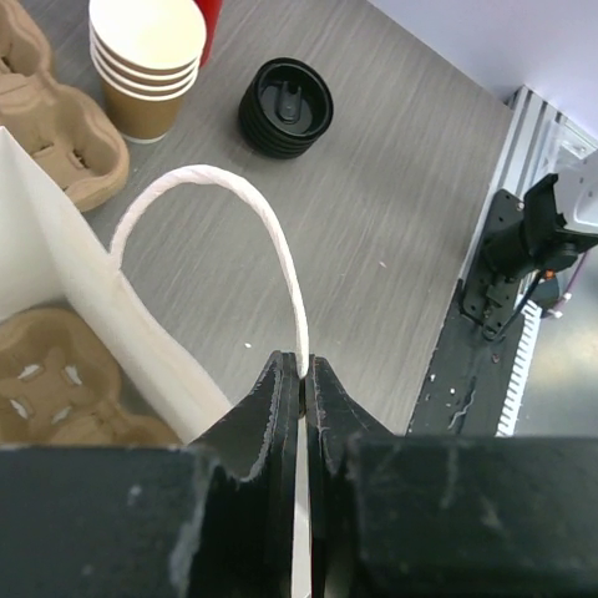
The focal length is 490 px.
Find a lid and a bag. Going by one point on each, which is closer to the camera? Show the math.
Lid: pixel (157, 34), depth ~ 38.2 cm
Bag: pixel (3, 246), depth ~ 24.1 cm
Comparison: 24.1 < 38.2
Closer to the camera: bag
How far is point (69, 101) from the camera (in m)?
0.41
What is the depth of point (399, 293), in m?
0.56
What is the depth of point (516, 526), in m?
0.03
